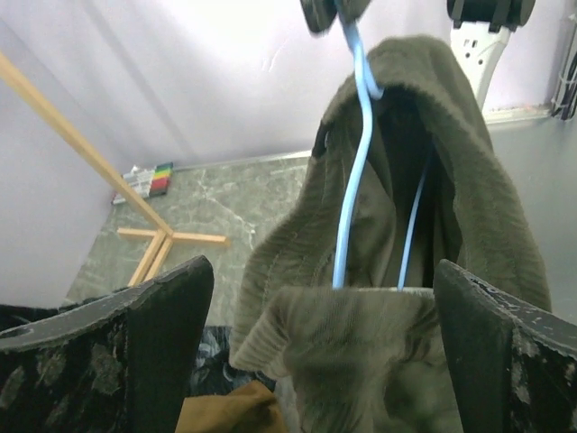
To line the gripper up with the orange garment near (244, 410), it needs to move 11 centimetres left.
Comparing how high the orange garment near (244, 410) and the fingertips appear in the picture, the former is lower.
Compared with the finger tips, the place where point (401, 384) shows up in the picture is lower.
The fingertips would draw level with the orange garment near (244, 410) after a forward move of 4 centimetres.
